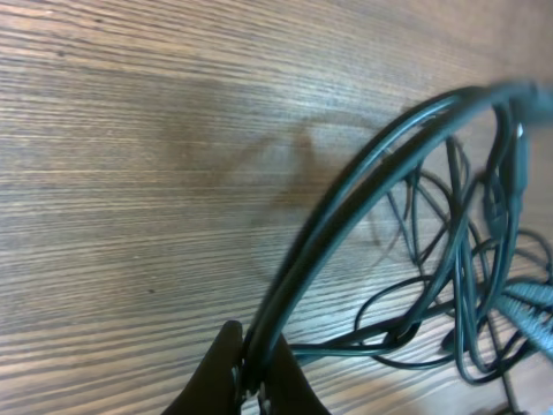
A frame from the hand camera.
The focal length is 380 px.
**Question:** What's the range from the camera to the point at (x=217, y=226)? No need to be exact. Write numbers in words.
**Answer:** two hundred eight millimetres

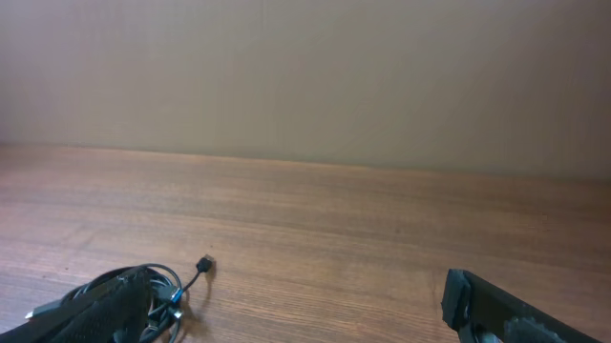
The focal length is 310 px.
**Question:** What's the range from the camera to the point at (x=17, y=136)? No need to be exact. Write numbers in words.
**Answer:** eight hundred millimetres

